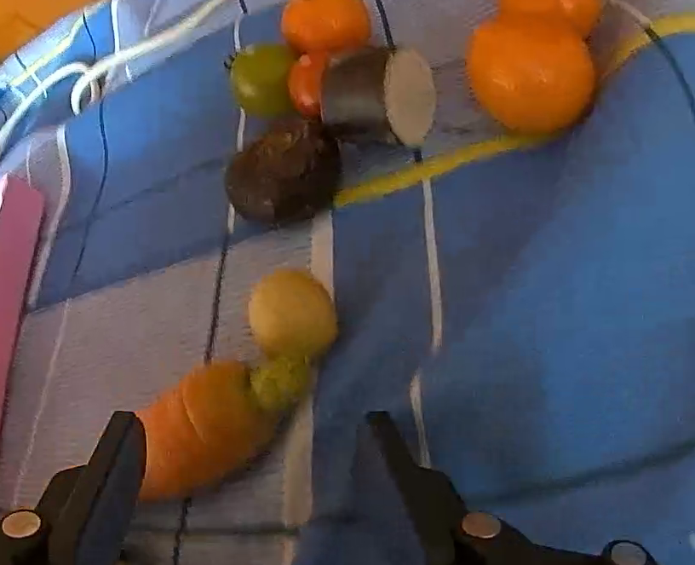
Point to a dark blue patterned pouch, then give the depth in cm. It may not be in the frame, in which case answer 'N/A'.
N/A
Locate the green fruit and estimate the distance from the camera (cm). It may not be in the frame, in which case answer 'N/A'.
(263, 78), 20.3 centimetres
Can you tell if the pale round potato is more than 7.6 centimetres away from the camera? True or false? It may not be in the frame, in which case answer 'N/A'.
True
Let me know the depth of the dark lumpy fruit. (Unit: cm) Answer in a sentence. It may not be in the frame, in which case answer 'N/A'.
The dark lumpy fruit is at a depth of 17.3 centimetres.
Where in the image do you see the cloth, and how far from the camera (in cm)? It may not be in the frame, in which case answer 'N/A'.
(645, 285), 11.4 centimetres
